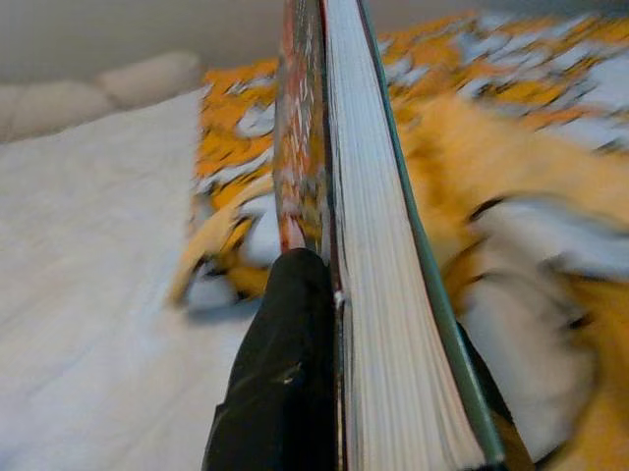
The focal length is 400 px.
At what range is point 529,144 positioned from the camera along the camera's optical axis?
323 mm

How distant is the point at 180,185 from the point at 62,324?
26.7cm

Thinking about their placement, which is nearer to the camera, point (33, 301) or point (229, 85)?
point (33, 301)

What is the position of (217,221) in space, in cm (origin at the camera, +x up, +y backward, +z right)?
(0.8, -34.4, -8.5)

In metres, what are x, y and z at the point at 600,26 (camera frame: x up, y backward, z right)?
(0.438, -0.852, 0.612)

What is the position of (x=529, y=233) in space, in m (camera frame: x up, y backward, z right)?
(-0.002, -0.258, 0.139)

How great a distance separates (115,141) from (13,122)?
423 millimetres

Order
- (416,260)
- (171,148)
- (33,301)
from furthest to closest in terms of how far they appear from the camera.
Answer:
1. (171,148)
2. (33,301)
3. (416,260)

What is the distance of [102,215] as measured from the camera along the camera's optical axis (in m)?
0.559

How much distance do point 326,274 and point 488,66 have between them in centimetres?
85.2

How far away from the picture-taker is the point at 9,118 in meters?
1.026

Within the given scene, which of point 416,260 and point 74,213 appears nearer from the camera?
point 416,260

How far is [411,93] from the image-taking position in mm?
704

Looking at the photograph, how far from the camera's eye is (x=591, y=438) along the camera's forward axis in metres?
0.207

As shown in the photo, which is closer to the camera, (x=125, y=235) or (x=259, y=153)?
(x=125, y=235)

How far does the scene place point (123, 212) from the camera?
0.556 metres

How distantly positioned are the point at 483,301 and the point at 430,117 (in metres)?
0.219

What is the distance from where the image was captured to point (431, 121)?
0.403 m

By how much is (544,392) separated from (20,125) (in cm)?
126.5

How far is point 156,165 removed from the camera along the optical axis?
2.241 feet

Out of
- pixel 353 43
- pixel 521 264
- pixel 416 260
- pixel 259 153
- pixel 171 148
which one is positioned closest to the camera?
pixel 416 260

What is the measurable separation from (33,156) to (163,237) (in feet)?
1.943

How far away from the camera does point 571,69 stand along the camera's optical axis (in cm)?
68.3
